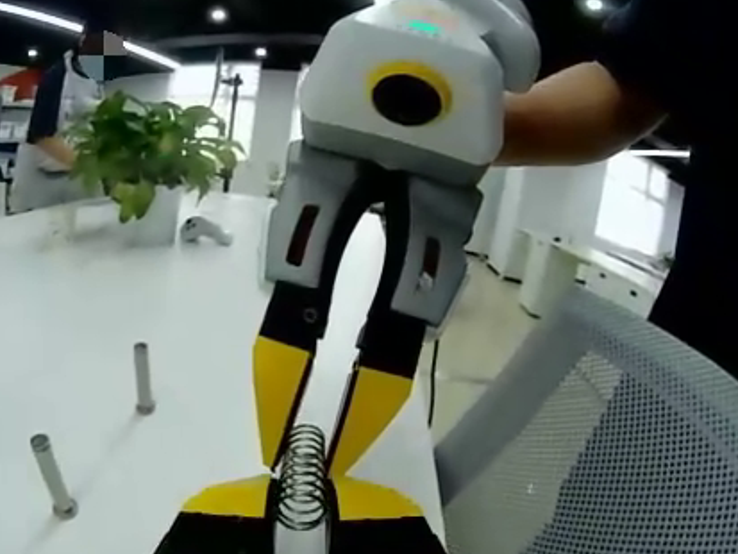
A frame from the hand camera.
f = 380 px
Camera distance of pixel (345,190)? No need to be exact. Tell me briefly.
15 centimetres from the camera.

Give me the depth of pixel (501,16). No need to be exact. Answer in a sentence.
It's 11 centimetres away.

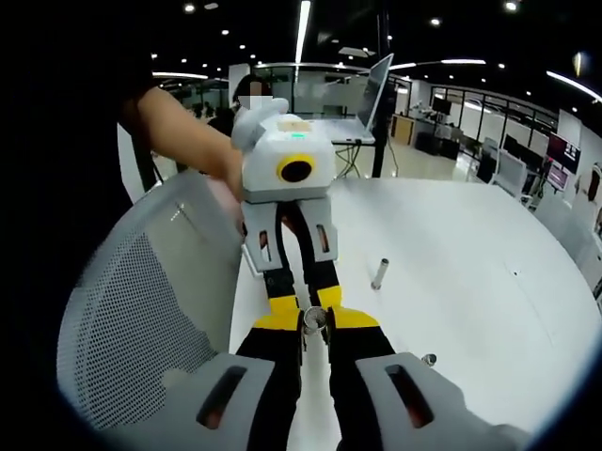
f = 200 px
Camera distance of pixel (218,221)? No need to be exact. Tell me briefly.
33 centimetres from the camera.

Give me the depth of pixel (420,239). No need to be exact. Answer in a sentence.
It's 38 centimetres away.

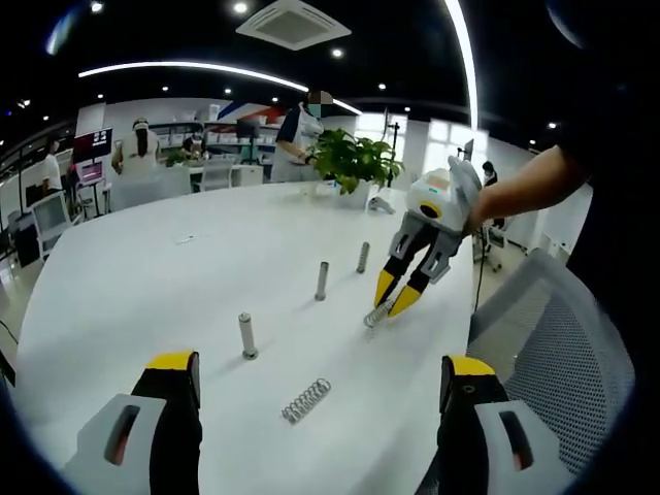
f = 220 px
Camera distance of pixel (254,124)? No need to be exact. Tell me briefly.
333 centimetres from the camera.

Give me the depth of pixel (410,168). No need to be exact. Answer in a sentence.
It's 463 centimetres away.

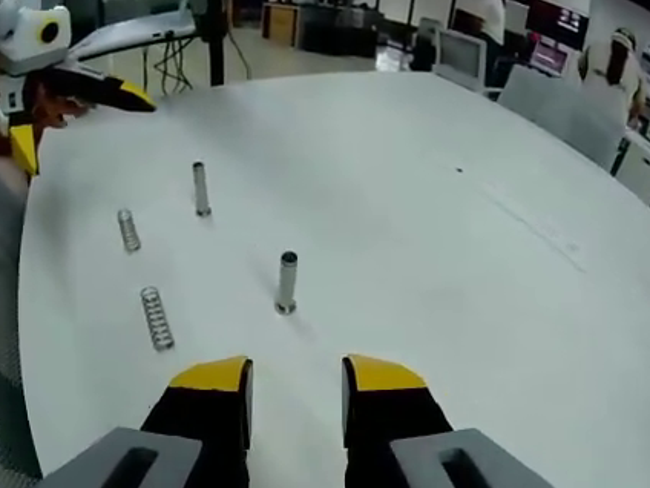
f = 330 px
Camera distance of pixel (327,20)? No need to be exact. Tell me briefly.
428 centimetres from the camera.

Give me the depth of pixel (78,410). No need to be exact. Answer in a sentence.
It's 15 centimetres away.

